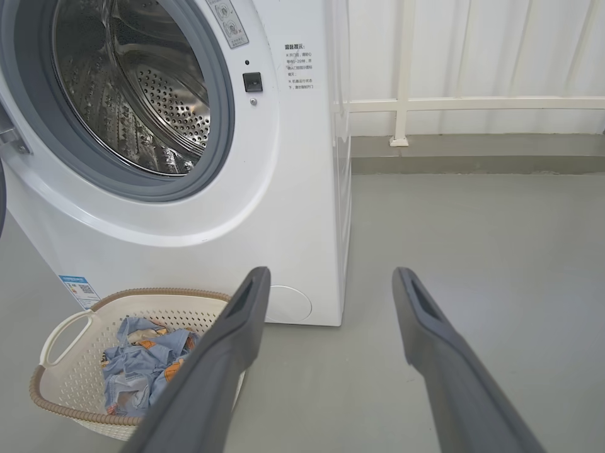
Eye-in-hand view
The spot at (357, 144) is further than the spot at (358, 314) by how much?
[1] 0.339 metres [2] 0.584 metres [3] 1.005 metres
2
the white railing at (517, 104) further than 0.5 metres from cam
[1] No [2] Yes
2
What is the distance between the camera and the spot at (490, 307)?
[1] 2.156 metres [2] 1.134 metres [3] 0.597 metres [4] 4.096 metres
3
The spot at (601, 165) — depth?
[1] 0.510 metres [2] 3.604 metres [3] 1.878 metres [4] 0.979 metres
4
